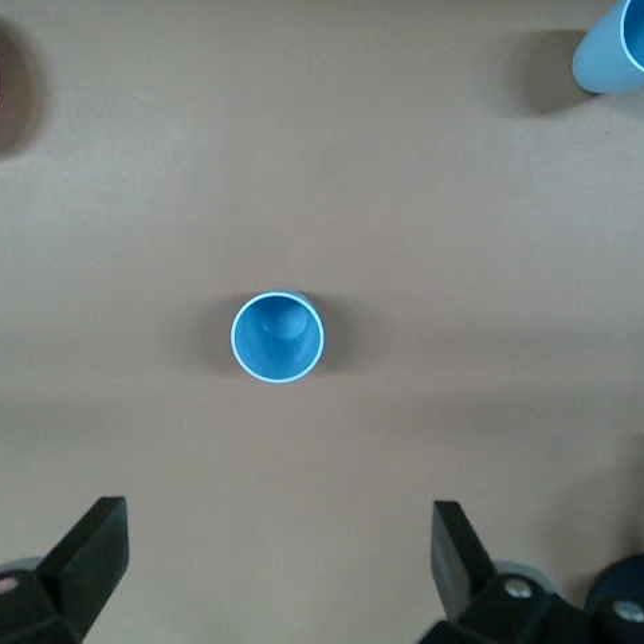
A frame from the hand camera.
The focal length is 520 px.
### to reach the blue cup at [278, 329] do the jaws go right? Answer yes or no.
No

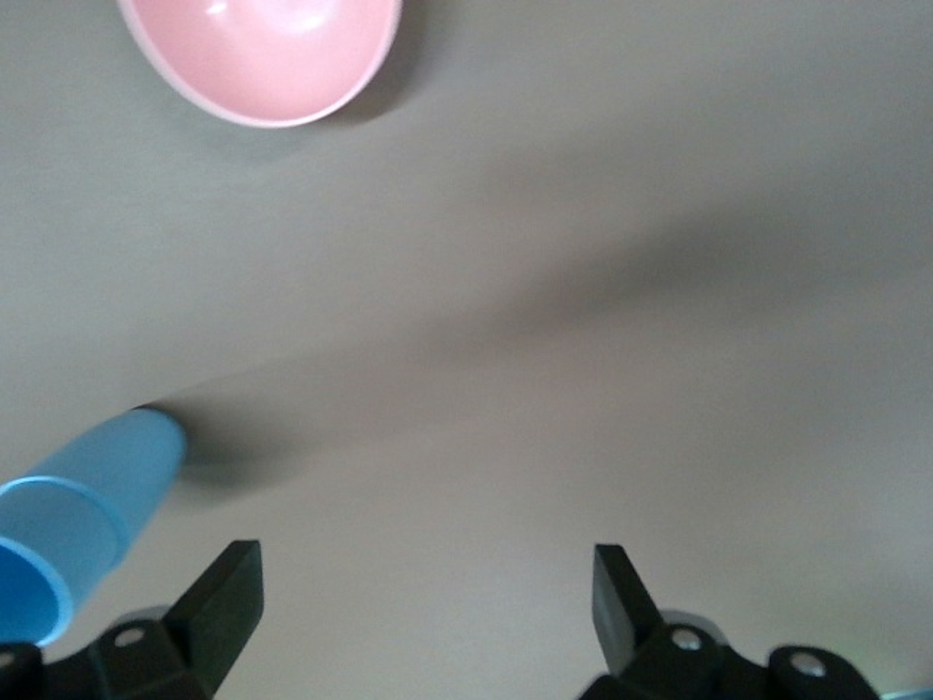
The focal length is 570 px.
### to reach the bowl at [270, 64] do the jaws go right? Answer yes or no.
No

